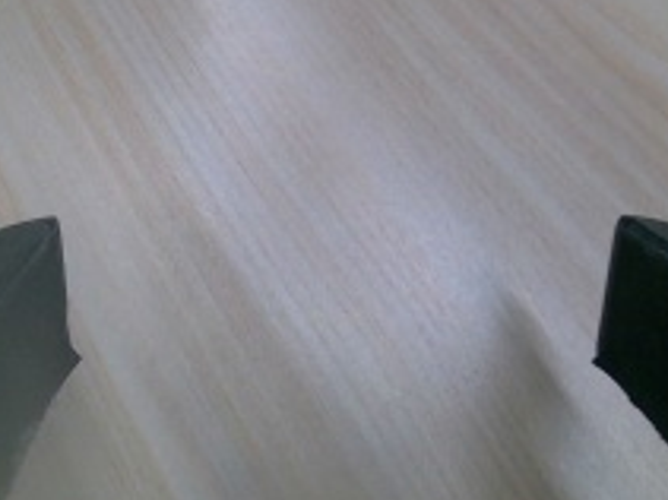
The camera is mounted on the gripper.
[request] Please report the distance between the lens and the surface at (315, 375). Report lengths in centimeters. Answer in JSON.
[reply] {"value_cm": 12.0}
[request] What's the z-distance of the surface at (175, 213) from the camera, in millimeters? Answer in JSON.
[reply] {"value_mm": 127}
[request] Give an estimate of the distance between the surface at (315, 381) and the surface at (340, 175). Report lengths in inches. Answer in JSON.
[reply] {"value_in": 1.5}
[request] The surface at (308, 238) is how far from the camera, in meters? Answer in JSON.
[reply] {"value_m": 0.127}
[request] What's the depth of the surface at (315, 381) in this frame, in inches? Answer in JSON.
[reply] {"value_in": 4.7}
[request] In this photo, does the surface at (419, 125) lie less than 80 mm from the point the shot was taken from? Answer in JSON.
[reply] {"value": false}
